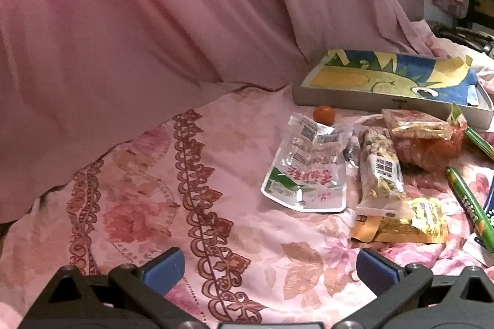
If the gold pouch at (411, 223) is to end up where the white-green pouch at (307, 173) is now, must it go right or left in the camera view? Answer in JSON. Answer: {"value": "left"}
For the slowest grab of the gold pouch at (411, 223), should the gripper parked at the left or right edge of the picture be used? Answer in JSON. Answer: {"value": "left"}
